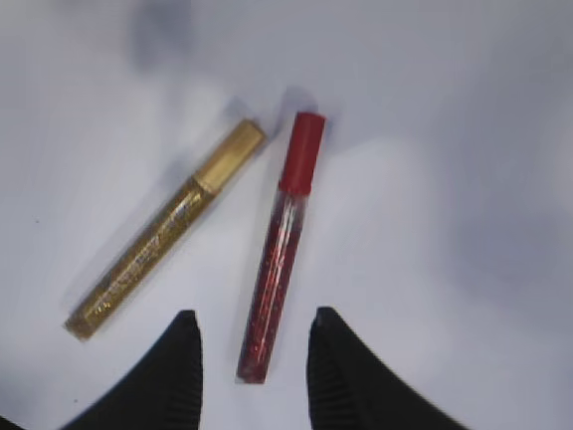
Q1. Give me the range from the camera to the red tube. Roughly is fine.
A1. That's 20 cm.

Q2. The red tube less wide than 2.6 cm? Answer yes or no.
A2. Yes

